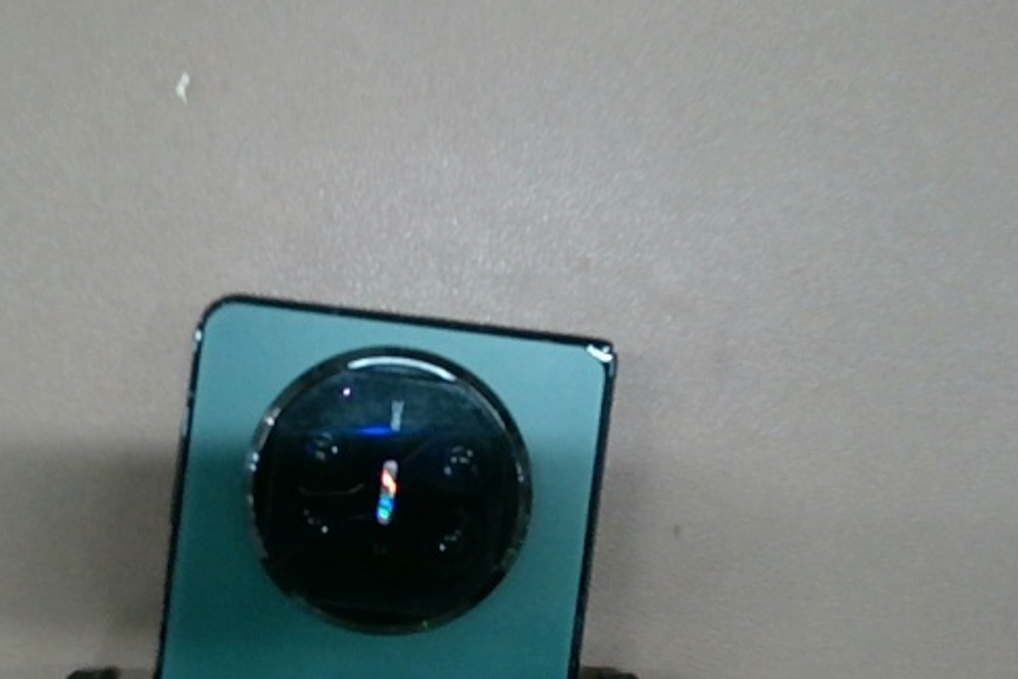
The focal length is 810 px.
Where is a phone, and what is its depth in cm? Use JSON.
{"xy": [388, 480], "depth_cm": 13.1}
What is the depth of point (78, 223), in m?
0.14
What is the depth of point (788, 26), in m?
0.15
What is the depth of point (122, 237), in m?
0.14
